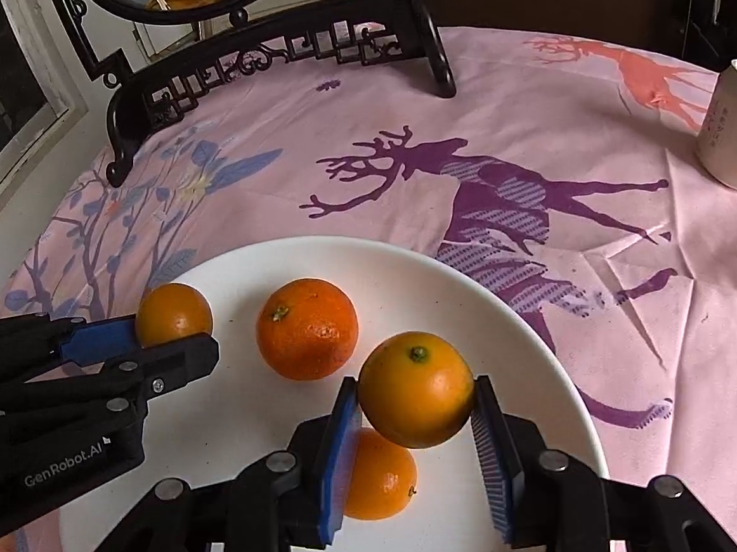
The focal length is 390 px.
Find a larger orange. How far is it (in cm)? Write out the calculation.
Pixel: (415, 383)
Opposite edges: (381, 343), (451, 437)
Apparent size = √((451 − 381)² + (437 − 343)²) = 117 px
Physical size ≈ 3.3 cm
Distance from the camera = focal length × physical size ÷ apparent size = 390 × 3.3 ÷ 117 = 11.0 cm
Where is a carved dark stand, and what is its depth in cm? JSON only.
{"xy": [380, 25], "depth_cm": 33.1}
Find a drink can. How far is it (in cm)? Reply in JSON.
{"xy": [736, 163], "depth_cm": 20.3}
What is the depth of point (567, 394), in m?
0.128
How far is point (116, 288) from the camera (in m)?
0.238
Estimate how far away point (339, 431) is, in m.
0.086
